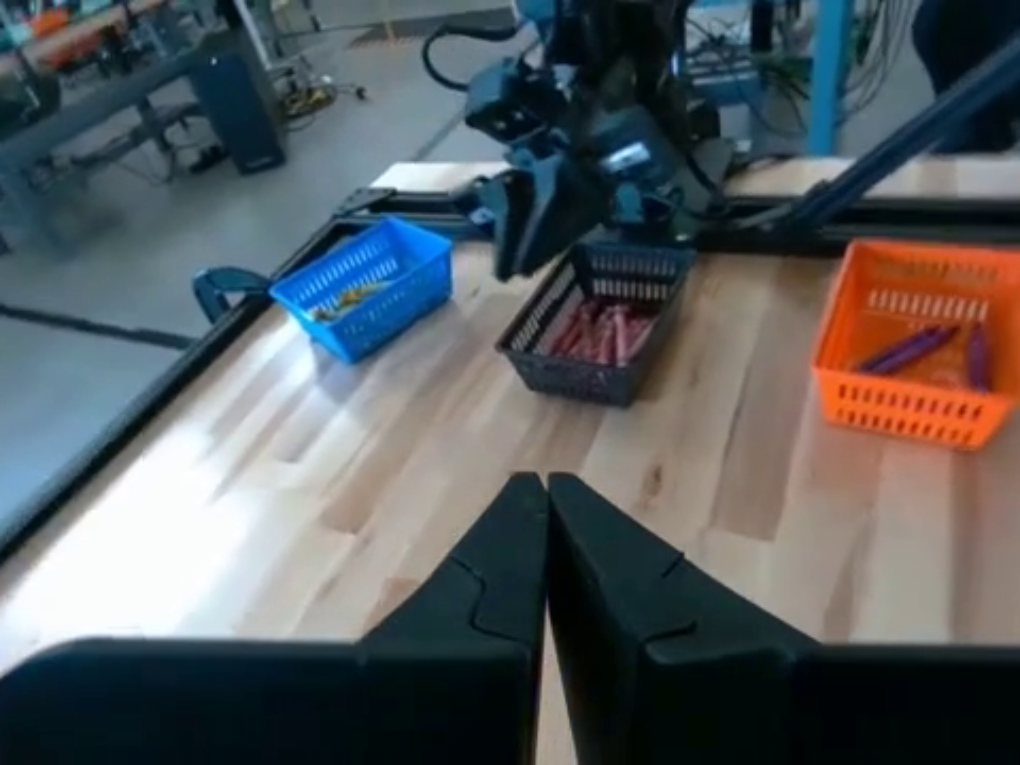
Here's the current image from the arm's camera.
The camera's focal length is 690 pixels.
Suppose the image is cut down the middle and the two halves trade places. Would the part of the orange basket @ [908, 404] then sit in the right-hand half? no
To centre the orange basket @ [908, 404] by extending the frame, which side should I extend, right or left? right
